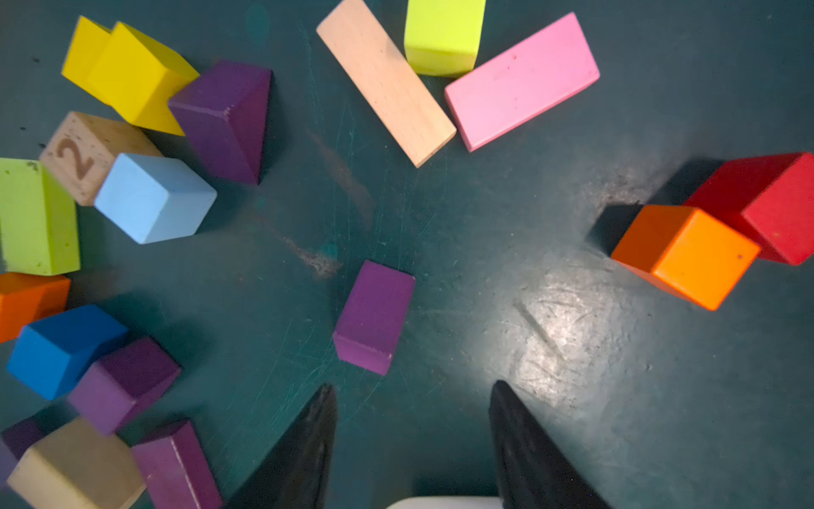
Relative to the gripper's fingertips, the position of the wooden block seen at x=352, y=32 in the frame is higher.
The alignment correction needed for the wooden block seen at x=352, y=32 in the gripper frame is 26 mm left and 109 mm up.
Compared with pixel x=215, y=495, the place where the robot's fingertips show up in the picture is higher.
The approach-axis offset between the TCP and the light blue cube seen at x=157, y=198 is 65 mm.
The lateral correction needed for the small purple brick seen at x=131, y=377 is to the left.
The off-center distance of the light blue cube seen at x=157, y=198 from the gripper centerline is 118 mm left.
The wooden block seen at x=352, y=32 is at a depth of 130 mm.
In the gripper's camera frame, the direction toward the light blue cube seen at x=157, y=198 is up.
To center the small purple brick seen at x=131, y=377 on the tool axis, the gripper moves 150 mm left and 43 mm down.
